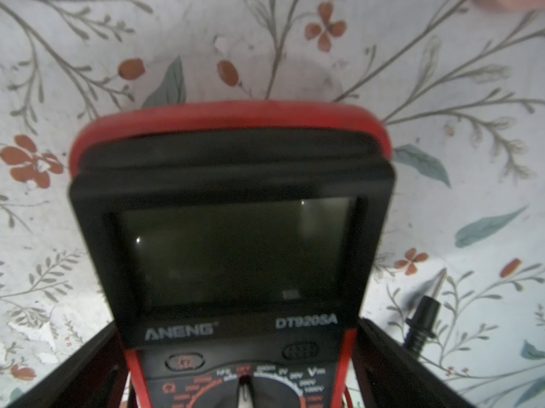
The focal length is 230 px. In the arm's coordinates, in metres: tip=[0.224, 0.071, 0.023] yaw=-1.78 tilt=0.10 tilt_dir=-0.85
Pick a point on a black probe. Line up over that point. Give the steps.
Black probe: pixel (425, 315)
Going straight down, the gripper lands at: (245, 331)
Gap right in the image ≈ 0.091 m
Gap up in the image ≈ -0.008 m, after correcting for the viewing angle (in raw pixels, the point is above the landing spot)
Image right, in the arm's axes = (cos(yaw), sin(yaw)) = (cos(-1.78), sin(-1.78)) = (-0.208, -0.978)
Image up, in the arm's axes = (-sin(yaw), cos(yaw)) = (0.978, -0.208)
Move = gap right * image right + gap up * image up = 0.091 * (-0.208, -0.978) + (-0.008) * (0.978, -0.208) = (-0.027, -0.087) m
New position = tip + move = (0.224, 0.071) + (-0.027, -0.087) = (0.197, -0.016) m
Distance to move = sqrt((-0.027)^2 + (-0.087)^2) = 0.091 m
Lined up already (within 0.02 m)? 0.091 >= 0.02, so no
